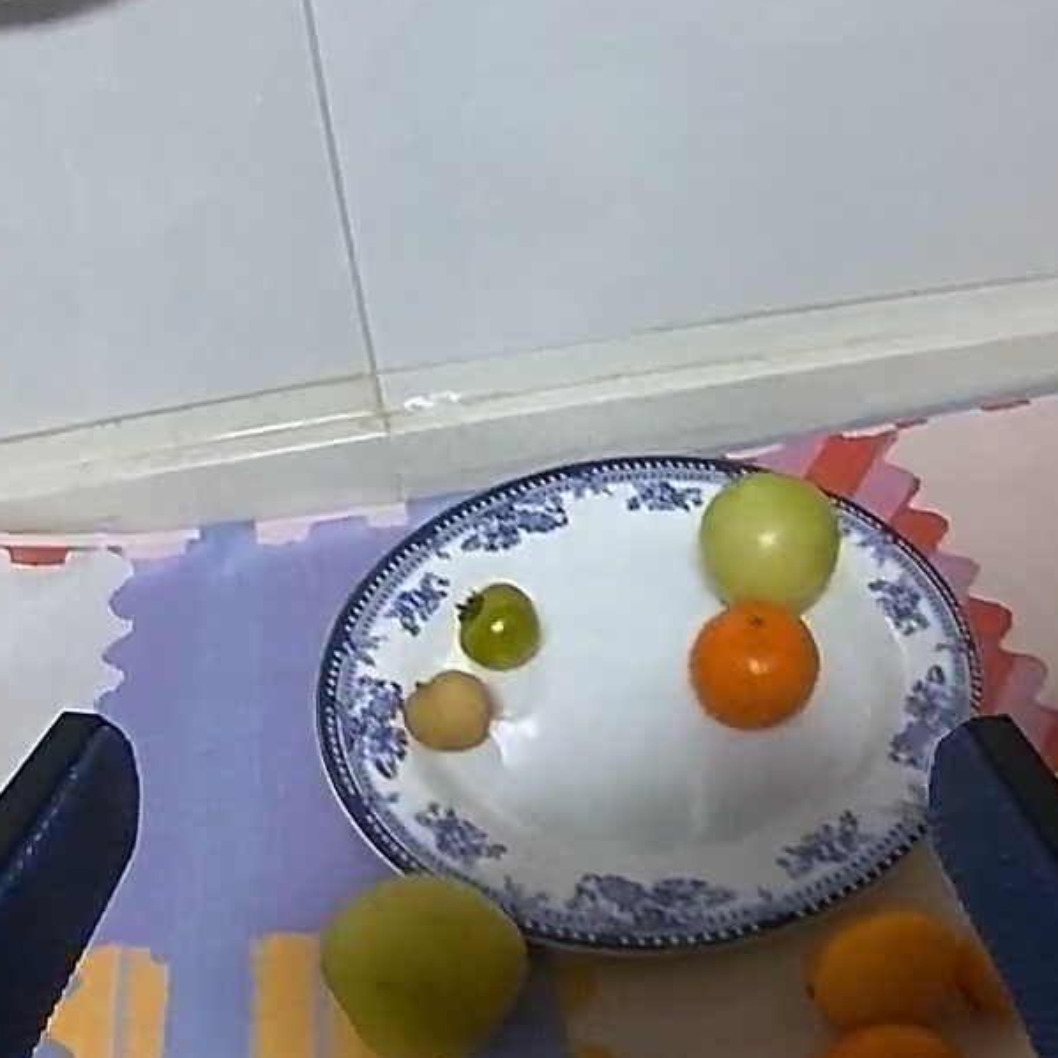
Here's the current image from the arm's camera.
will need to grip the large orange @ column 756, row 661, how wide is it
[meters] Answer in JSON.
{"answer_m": 0.04}

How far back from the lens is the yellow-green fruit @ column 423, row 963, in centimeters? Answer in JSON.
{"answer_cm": 23}

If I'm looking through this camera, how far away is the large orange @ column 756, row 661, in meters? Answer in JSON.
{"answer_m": 0.32}

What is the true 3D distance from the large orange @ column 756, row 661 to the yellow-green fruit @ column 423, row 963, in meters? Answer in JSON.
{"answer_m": 0.14}

